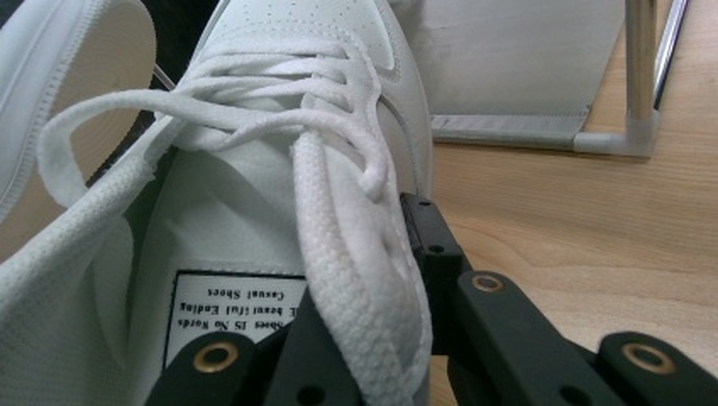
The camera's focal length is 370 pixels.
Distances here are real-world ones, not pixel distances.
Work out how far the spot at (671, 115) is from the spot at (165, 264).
Around 256 mm
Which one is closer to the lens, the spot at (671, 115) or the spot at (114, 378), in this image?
The spot at (114, 378)
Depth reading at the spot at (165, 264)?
Around 102 mm
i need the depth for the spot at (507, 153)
Around 239 mm
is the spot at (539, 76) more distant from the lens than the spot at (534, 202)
Yes
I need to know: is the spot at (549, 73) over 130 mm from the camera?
Yes
